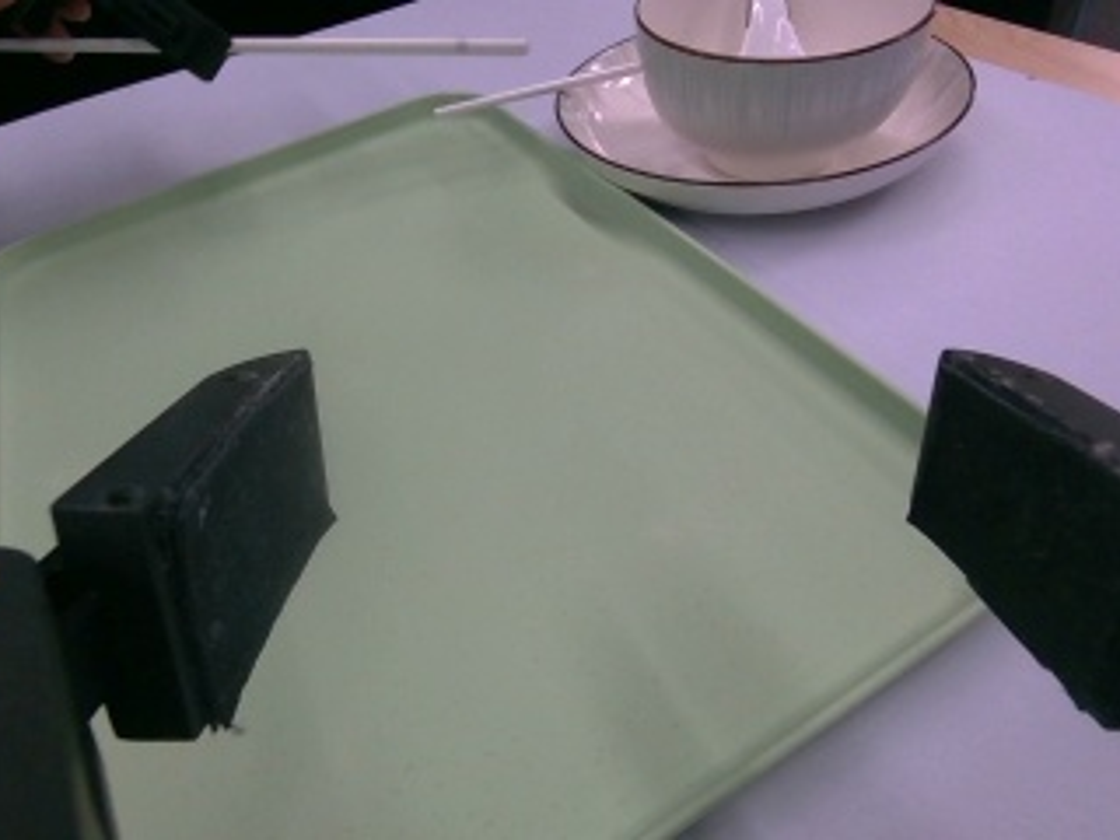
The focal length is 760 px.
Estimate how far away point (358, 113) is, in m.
0.454
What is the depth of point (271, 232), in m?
0.362
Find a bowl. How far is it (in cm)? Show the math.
Pixel: (785, 82)
Opposite edges: (645, 78), (915, 78)
Span in pixels = 915 - 645 = 270 px
True span: about 10.6 cm
Distance from the camera = focal length * true span / span in pixels = 760 * 10.6 / 270 = 29.8 cm
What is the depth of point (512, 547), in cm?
21.5
